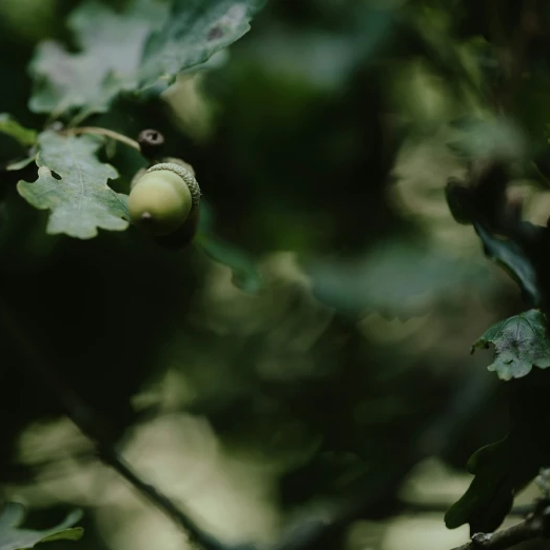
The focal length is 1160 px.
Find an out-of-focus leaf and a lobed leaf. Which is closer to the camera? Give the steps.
Out-of-focus leaf: pixel (390, 278), depth ≈ 43.5 cm
Lobed leaf: pixel (75, 188), depth ≈ 27.7 cm
Compare the depths: 27.7 < 43.5
Closer: lobed leaf
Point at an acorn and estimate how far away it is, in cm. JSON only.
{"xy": [165, 203], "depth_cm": 27.4}
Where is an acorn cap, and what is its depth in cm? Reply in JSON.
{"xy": [183, 176], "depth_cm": 28.7}
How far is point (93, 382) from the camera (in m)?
0.475
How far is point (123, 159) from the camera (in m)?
0.343
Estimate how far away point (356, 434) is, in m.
0.476
